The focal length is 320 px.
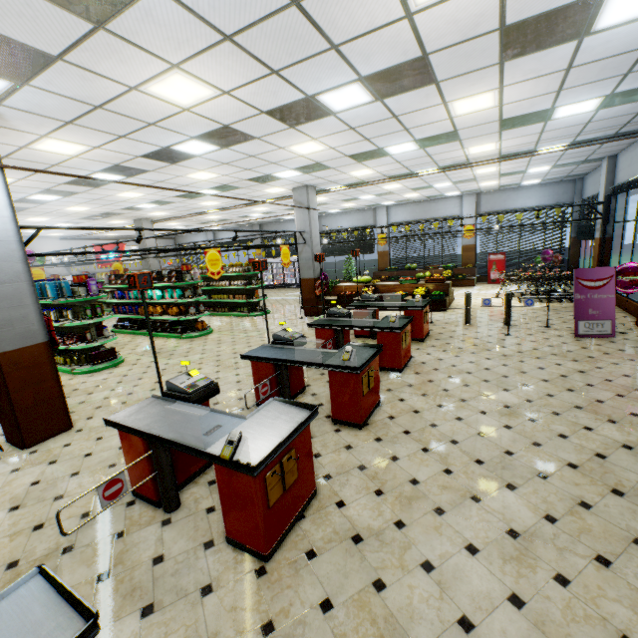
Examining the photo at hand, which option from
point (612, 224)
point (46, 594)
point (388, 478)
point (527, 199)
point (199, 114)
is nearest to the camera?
point (46, 594)

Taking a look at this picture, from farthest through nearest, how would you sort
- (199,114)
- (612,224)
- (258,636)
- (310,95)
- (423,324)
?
(612,224) → (423,324) → (199,114) → (310,95) → (258,636)

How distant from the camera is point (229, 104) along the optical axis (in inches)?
200

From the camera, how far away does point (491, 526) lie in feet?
9.71

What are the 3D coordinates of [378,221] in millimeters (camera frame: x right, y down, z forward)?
(3820, -6260, 20547)

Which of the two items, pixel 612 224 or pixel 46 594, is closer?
pixel 46 594

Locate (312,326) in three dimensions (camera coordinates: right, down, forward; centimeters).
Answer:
(-15, 17, 732)

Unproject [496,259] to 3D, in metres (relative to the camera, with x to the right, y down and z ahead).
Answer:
(9.81, -3.27, 17.58)

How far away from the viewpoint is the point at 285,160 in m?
8.48

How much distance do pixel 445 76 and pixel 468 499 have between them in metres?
5.70

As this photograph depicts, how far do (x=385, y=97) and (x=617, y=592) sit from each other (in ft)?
21.3

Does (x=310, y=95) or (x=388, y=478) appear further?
(x=310, y=95)

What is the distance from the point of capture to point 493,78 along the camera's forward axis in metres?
4.95

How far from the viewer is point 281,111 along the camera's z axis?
18.0 ft

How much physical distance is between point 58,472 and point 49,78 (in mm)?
5095

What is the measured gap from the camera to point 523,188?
661 inches

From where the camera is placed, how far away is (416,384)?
19.8ft

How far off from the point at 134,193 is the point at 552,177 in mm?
17770

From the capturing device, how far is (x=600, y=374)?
583cm

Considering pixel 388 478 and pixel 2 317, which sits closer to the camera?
pixel 388 478

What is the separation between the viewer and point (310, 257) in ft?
40.8

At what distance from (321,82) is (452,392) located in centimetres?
536

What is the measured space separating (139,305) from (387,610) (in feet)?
42.2
